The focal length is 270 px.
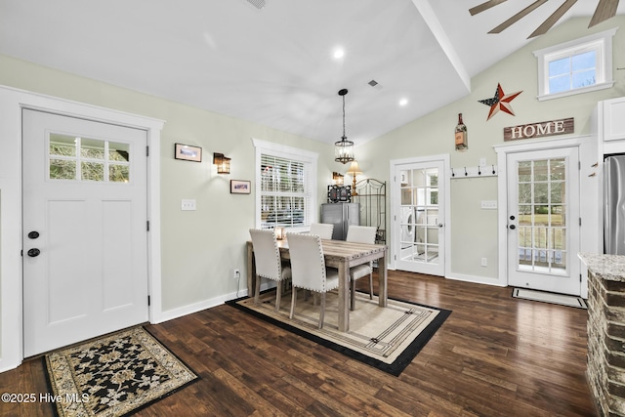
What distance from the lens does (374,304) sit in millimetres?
3414

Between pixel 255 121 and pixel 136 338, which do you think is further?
pixel 255 121

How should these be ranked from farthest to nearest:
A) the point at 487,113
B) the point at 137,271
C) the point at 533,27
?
the point at 487,113
the point at 533,27
the point at 137,271

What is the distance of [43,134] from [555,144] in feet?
18.7

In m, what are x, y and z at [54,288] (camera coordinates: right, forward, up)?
(-2.24, 2.38, -0.69)

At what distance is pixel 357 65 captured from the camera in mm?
3178

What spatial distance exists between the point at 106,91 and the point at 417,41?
125 inches

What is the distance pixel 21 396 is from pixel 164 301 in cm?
123

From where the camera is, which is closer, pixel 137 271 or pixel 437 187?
pixel 137 271

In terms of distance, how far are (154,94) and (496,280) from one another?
16.8ft

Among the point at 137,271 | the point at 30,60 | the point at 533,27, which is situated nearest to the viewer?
the point at 30,60

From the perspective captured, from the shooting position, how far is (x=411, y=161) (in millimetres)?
4875

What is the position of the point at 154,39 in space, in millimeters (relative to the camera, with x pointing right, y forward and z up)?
(-1322, 2301, 1417)

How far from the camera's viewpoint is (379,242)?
208 inches

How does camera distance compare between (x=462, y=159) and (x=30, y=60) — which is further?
(x=462, y=159)

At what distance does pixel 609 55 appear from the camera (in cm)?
336

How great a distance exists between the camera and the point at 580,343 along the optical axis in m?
2.43

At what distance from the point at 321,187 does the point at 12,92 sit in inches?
158

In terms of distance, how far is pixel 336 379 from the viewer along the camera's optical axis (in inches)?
77.9

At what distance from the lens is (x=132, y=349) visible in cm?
239

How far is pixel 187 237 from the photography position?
3182mm

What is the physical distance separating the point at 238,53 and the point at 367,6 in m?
1.25

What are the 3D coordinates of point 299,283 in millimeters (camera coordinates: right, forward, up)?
(-143, 2980, -817)
